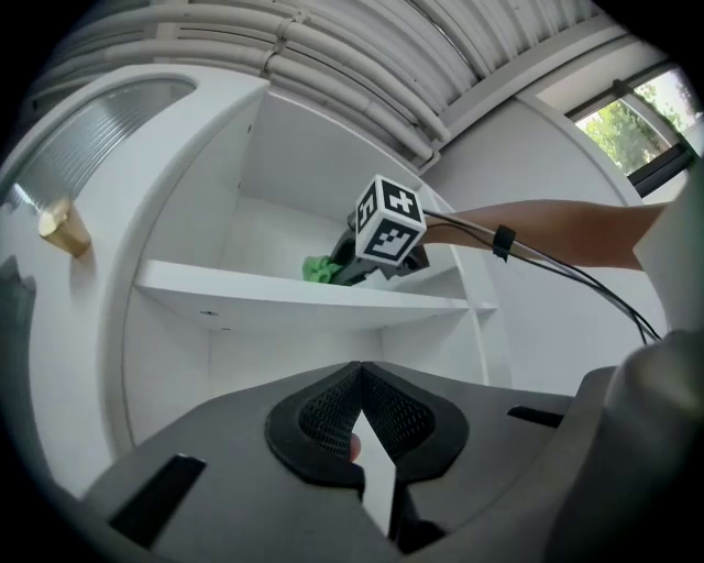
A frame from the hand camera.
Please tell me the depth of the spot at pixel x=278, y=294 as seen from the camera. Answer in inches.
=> I'd say 4 in.
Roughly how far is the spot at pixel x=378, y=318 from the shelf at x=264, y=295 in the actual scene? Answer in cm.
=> It's about 16 cm.
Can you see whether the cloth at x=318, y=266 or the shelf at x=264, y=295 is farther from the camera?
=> The cloth is further away.
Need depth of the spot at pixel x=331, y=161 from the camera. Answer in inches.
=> It's roughly 12 in from the lens.
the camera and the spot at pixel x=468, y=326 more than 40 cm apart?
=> No
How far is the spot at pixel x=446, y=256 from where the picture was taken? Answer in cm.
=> Maybe 31 cm.
